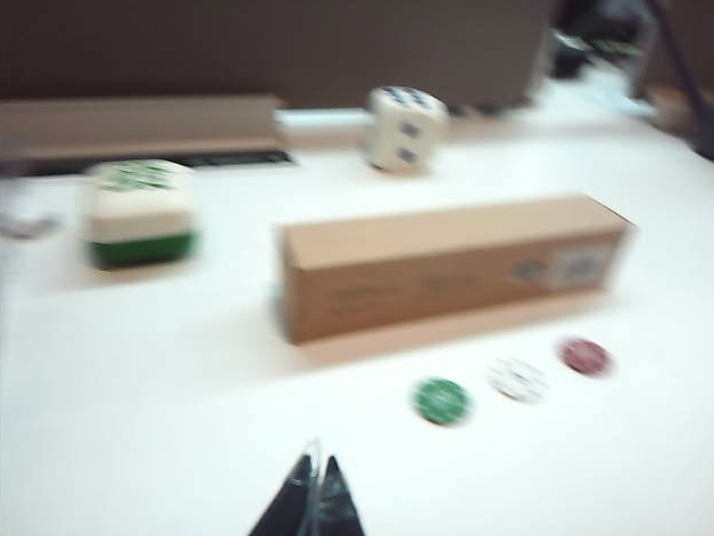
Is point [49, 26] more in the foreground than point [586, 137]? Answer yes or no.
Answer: Yes
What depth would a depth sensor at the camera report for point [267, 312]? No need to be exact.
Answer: 40 centimetres, roughly.
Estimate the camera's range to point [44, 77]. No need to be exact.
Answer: Depth: 62 centimetres.
